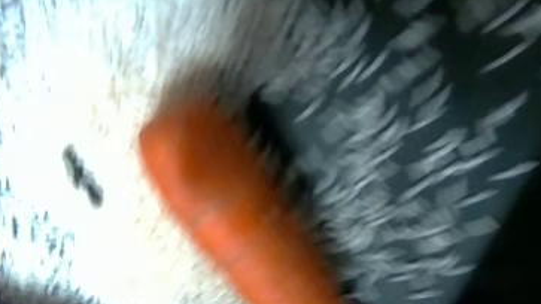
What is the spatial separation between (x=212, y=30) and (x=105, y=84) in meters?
0.039

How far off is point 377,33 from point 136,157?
0.086m

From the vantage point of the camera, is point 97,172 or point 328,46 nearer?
point 328,46

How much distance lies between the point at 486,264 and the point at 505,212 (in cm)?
2.0

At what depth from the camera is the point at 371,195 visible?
155 mm

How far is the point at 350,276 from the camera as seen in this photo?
0.167 metres

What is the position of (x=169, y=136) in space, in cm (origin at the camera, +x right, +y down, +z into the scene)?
(-2.8, -0.4, 13.4)

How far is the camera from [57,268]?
7.23 inches

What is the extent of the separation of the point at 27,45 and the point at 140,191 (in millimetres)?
58

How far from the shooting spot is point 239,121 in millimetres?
153

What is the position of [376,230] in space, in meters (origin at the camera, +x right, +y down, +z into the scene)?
(0.035, 0.026, 0.159)

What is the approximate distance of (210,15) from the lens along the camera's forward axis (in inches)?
5.62

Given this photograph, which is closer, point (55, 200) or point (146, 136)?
point (146, 136)

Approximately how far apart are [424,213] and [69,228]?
126 millimetres

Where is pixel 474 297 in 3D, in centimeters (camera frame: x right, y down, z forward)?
(7.0, 5.0, 16.3)

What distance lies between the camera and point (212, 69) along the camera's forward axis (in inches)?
5.84

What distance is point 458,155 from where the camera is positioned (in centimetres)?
14.7

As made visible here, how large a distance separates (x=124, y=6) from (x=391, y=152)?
9.1cm

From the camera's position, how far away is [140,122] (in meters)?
0.157

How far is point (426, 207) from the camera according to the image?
0.154 metres

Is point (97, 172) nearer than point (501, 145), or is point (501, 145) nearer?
point (501, 145)
